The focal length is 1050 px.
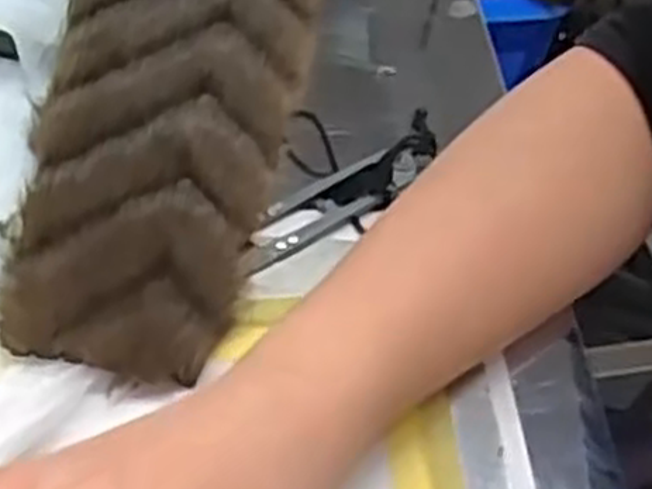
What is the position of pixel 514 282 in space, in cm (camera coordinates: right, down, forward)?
(6.3, 1.3, 35.7)

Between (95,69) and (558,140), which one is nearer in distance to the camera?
(558,140)

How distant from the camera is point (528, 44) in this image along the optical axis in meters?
0.609

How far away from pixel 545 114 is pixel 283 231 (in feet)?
0.353

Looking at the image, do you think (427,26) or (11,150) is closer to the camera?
(11,150)

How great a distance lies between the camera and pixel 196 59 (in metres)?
0.428

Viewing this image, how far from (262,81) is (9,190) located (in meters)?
0.112

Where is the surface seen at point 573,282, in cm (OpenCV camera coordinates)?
(8.7, 1.3, 37.4)

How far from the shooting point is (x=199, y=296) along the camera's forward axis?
1.214 ft

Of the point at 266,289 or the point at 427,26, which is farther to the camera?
the point at 427,26

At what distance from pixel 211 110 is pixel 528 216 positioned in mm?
137

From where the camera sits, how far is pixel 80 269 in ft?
1.194

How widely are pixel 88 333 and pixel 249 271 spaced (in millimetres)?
69

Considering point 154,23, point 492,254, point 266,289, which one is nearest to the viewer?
point 492,254

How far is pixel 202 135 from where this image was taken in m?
0.409

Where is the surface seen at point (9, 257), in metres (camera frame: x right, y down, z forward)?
(-0.113, 0.005, 0.370)

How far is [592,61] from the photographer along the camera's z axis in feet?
1.299

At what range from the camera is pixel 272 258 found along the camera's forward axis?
40.0 centimetres

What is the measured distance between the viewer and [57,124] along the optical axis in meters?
0.396

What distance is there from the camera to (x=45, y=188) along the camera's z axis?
1.245 feet

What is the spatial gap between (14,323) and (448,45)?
0.235 metres

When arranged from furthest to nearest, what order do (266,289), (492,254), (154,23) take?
(154,23) > (266,289) > (492,254)

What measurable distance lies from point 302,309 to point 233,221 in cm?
5.9
